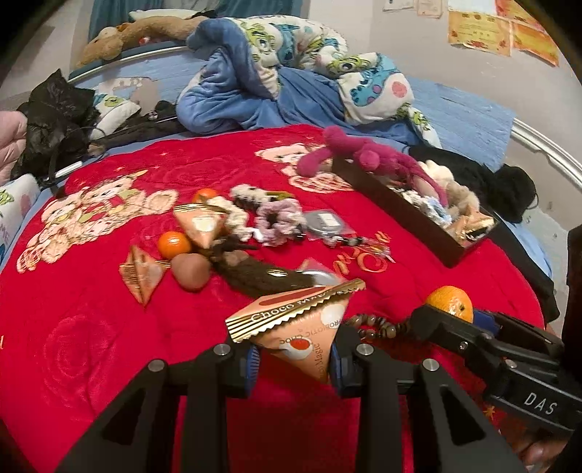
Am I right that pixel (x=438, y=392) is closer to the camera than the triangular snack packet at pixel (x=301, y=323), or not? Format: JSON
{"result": true}
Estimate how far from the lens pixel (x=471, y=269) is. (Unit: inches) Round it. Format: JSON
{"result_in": 10}
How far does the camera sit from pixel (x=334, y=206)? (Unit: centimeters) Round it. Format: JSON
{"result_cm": 33}
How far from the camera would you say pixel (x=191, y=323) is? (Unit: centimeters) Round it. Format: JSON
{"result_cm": 17}
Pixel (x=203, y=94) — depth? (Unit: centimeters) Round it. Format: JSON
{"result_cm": 65}
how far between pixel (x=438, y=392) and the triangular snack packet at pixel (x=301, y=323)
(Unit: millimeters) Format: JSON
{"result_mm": 57}
